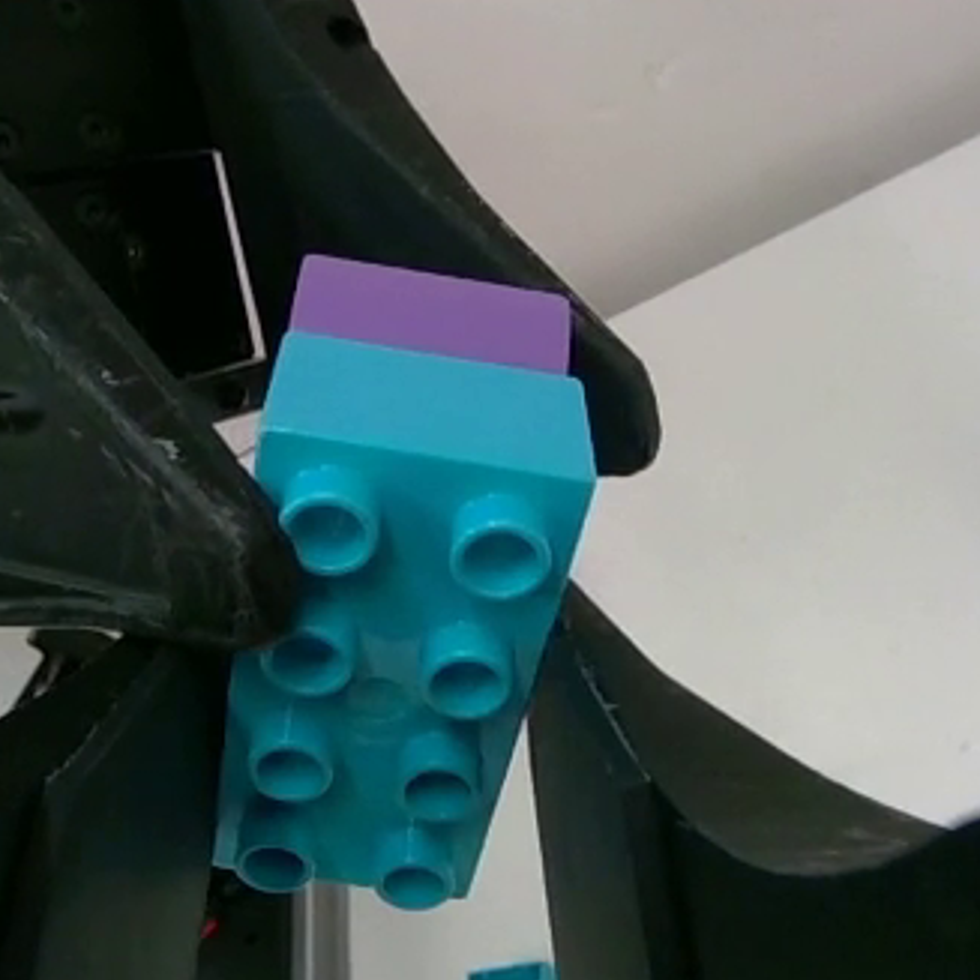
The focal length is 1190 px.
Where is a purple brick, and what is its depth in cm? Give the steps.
Position in the image: (394, 307)
Edge pixels: (298, 292), (567, 335)
Apparent size = √((567 - 298)² + (335 - 292)²) = 272 px
True size ≈ 3.0 cm
Distance = focal length × true size / apparent size = 1190 × 3.0 / 272 = 13.1 cm
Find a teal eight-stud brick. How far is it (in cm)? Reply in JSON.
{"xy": [427, 478], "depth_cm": 11.0}
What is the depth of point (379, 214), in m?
0.166
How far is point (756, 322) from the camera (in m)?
0.618
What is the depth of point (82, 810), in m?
0.078
